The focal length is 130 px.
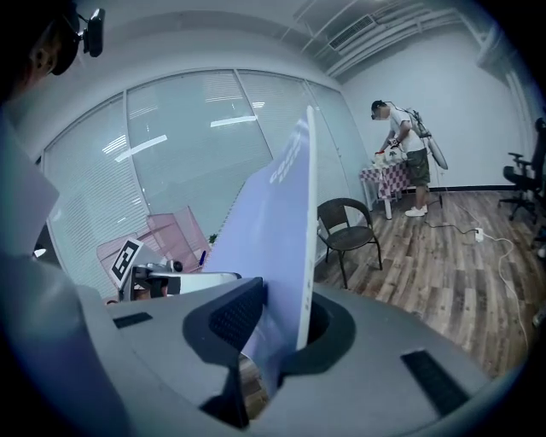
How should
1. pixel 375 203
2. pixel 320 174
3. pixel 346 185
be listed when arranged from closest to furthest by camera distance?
pixel 320 174, pixel 346 185, pixel 375 203

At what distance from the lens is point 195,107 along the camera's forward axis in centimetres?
78.3

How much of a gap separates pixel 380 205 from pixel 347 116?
176.6 cm

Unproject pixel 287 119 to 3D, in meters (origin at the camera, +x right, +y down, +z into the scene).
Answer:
(0.148, -1.038, 1.209)

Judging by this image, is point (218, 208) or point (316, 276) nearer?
point (218, 208)

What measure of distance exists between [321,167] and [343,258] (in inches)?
42.96

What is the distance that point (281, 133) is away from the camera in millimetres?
1177

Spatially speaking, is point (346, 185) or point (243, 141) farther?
point (346, 185)

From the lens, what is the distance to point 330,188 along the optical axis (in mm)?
1534

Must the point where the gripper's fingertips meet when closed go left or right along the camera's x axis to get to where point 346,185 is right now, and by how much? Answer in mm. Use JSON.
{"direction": "right", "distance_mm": 1076}

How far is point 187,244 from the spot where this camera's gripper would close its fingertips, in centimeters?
60.9

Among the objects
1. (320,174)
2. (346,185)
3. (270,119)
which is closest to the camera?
(270,119)

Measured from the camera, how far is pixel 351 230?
43.14 inches

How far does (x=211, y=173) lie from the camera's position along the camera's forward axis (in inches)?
34.84

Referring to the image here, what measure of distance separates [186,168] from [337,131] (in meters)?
2.058

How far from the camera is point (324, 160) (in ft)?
4.862

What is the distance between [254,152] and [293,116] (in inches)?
29.12

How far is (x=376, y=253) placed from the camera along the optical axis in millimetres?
1125

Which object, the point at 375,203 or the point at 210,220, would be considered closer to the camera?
the point at 210,220

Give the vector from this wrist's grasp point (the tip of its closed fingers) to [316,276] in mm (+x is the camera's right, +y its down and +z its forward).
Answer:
(460, 599, 1151)

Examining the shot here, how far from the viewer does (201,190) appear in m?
0.858

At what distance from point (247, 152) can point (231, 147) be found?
0.463 ft

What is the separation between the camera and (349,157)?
5.817 ft

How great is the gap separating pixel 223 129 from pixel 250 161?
361mm

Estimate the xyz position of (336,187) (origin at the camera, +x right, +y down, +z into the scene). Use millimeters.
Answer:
(839, -375, 1595)

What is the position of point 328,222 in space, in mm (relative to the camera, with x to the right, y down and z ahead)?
(542, 67, 1223)

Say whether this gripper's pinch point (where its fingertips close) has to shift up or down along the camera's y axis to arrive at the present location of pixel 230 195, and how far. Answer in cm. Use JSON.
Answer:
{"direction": "up", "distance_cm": 20.5}
